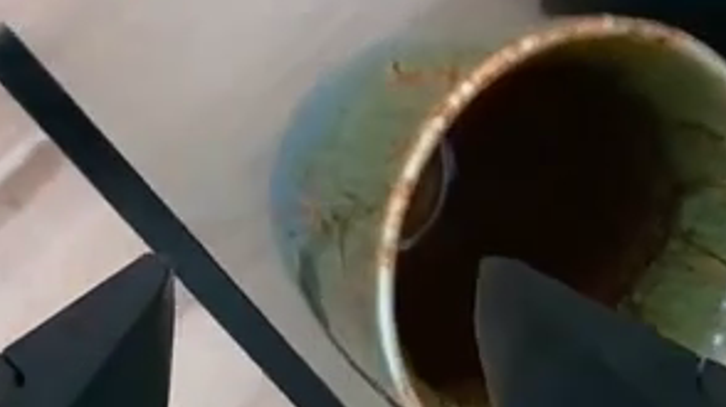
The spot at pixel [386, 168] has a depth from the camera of 6 in.
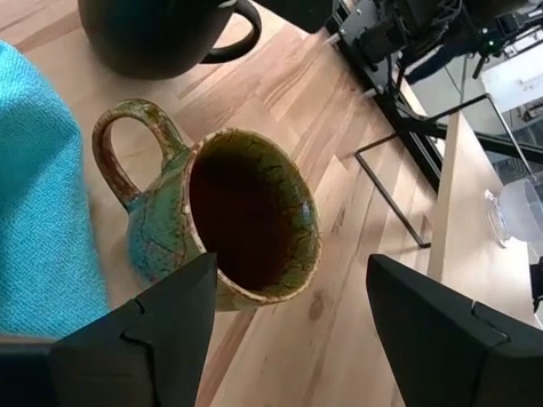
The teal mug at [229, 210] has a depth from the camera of 11 in.
